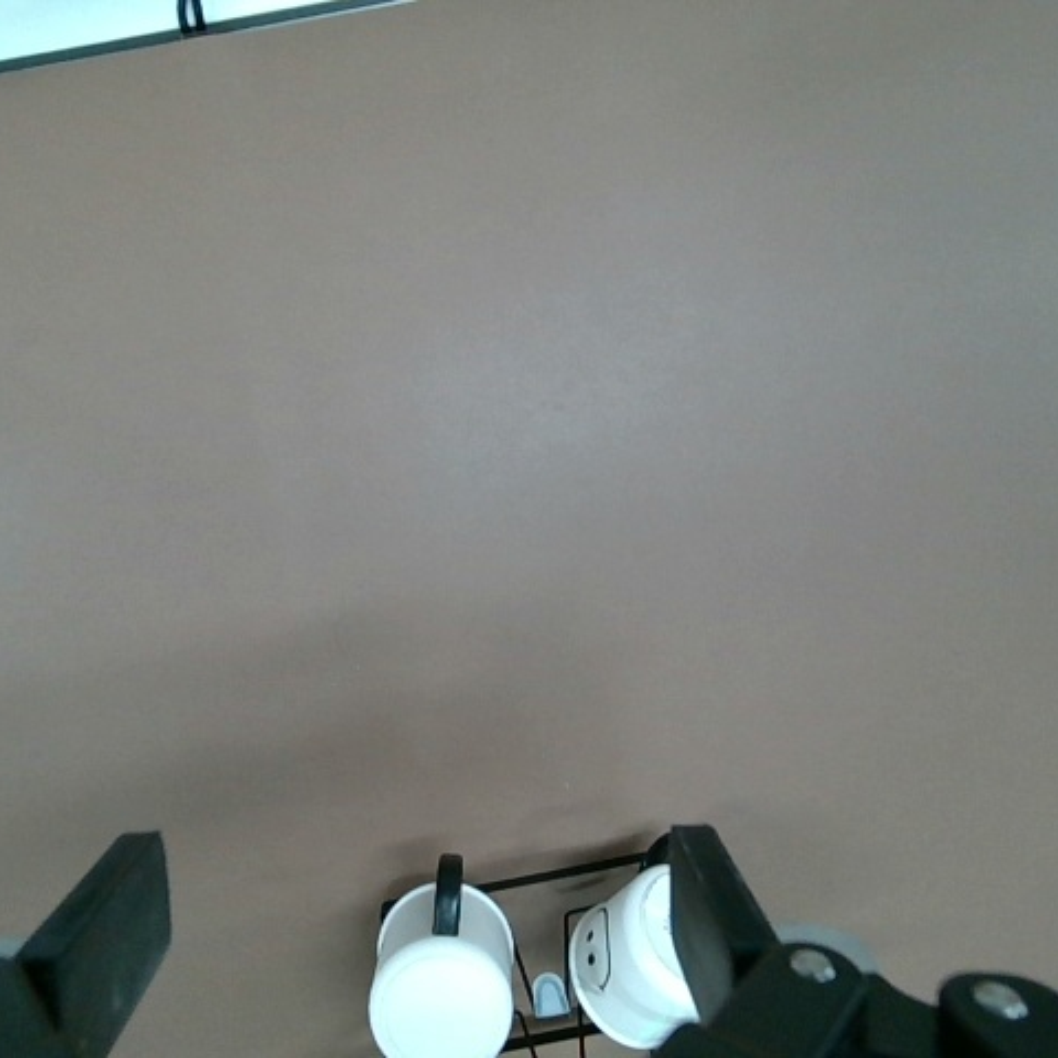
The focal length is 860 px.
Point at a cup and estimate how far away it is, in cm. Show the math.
Pixel: (439, 997)
Endpoints: (378, 956), (512, 956)
Size in pixels = 512 − 378 = 134 px
Physical size ≈ 8.5 cm
Distance from the camera = focal length × physical size ÷ size in pixels = 860 × 8.5 ÷ 134 = 54.6 cm
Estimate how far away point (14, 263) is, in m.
0.61
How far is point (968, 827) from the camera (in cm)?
66.1
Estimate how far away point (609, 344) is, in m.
0.63
